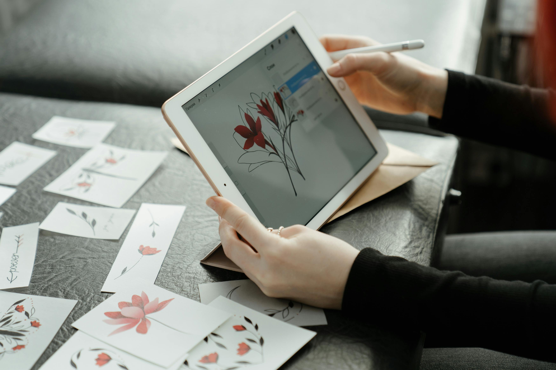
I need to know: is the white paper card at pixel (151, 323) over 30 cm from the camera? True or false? true
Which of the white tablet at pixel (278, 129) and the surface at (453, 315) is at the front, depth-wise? the surface at (453, 315)
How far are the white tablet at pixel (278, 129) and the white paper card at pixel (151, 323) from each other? 22.9 cm
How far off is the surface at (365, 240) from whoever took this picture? 58.5 cm
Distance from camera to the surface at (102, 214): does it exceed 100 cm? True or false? false
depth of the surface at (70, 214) 62.6 cm
